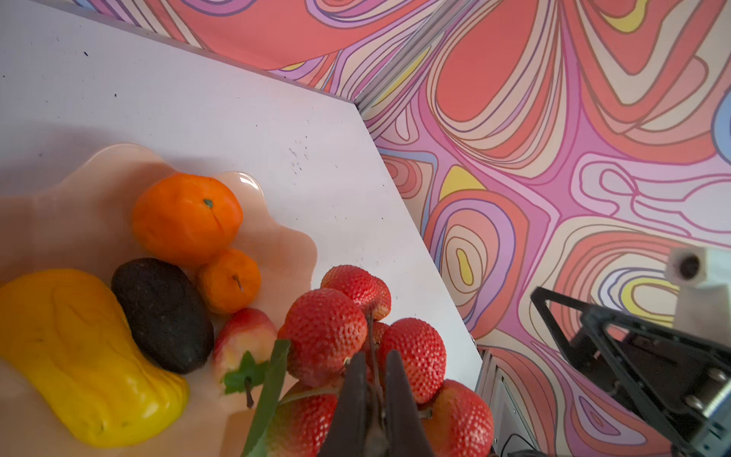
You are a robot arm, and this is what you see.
Q: Where in the image do you see the large orange, and how far from the camera (in centimetres)?
A: column 185, row 218, 18.7 cm
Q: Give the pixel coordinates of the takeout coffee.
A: Not in view.
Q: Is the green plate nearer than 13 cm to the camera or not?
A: Not visible.
Q: Which object, the yellow elongated fruit or point column 397, row 290, has more distance to the camera?
A: Point column 397, row 290.
Q: From this vantage point, how far off is the small orange in centimetres?
A: About 23.0 cm.
Q: Locate a pink-red peach with one point.
A: column 244, row 336
